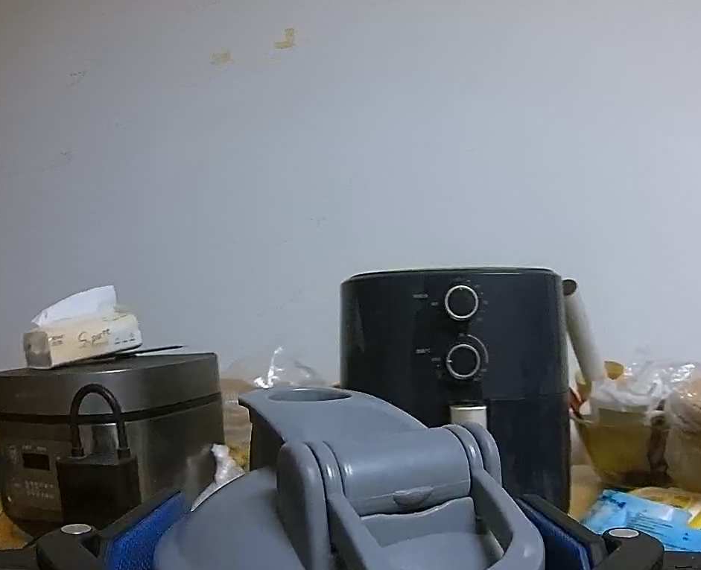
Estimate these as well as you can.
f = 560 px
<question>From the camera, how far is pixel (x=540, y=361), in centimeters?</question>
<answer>55.8cm.</answer>
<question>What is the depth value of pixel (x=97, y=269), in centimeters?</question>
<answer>108.0cm.</answer>
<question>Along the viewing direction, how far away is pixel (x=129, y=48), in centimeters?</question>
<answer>112.6cm.</answer>
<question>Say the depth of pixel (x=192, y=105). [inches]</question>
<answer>43.0in.</answer>
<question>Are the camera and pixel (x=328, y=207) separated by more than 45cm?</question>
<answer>Yes.</answer>
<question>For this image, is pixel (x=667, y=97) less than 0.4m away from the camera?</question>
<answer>No.</answer>
